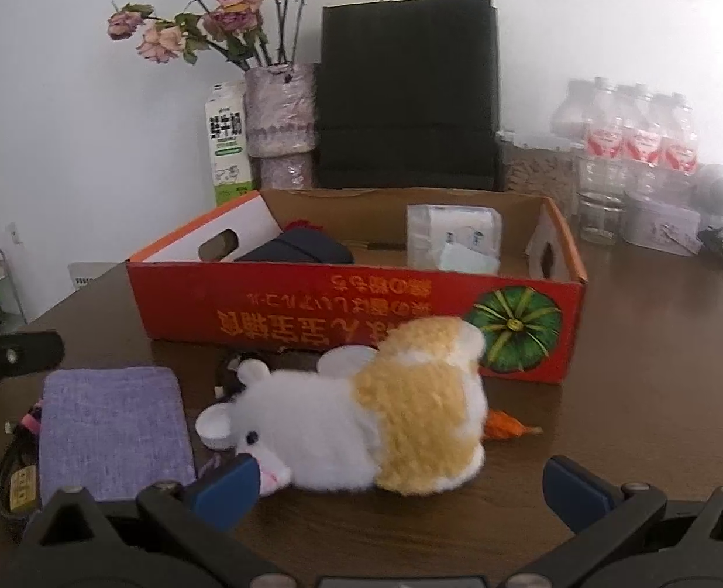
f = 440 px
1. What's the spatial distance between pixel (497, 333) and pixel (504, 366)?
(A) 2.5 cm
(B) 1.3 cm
A
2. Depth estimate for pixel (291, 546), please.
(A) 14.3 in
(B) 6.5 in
B
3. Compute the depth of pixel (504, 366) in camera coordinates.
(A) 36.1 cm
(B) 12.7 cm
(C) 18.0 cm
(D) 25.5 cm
D
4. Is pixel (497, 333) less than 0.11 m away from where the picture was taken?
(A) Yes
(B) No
B
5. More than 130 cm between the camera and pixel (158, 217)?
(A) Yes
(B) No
B
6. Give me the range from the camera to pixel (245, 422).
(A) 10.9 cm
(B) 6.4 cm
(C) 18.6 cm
C
